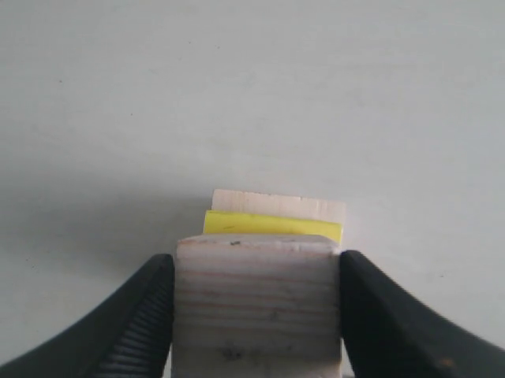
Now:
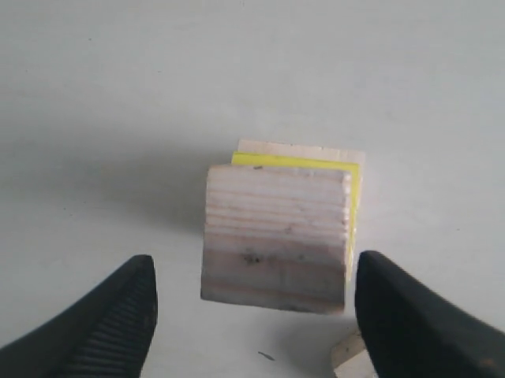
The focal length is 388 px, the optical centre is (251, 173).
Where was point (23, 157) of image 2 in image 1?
out of view
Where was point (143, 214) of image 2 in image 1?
[111, 269]
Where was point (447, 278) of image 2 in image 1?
hidden
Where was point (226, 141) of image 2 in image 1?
[200, 186]
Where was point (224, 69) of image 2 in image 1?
[195, 112]
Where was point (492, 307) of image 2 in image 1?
hidden
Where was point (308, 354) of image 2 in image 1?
out of view
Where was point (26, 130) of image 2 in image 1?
out of view
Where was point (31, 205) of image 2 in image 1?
out of view
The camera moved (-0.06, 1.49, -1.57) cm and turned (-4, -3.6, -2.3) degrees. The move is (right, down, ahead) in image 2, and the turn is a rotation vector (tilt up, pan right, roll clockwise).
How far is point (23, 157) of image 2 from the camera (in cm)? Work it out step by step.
Match in image 1: out of view, so can't triangulate
Estimated depth ≈ 36.8 cm
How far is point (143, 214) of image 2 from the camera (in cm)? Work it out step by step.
Match in image 1: (111, 269)
Lens distortion: small
Without the rotation = (111, 269) rotated by (4, 3.6, 2.3) degrees = (137, 234)
Disparity in y = 234 - 214 = 20 px
Pixels from centre = 234 - 173 = 61 px
Depth = (focal length * move down - pixels from centre * move ahead) / disparity = (388 * 1.49 - 61 * (-1.57)) / 20 = (578.12 - (-95.77)) / 20 = 673.89 / 20 = 33.7 cm
